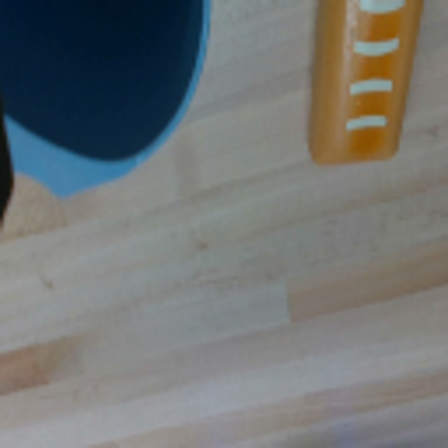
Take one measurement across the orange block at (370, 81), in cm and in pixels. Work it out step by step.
Real size ≈ 4.6 cm
Endpoints: (312, 77), (406, 84)
Apparent size = sqrt((406 - 312)^2 + (84 - 77)^2) = 94 px
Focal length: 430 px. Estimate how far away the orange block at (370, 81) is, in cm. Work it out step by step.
Distance = focal length * real size / apparent size = 430 * 4.6 / 94 = 21.0 cm
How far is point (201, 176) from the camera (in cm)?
26.6
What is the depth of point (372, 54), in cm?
20.7
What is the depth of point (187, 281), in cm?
30.7
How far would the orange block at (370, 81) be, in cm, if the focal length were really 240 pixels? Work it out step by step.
Distance = focal length * real size / apparent size = 240 * 4.6 / 94 = 11.7 cm
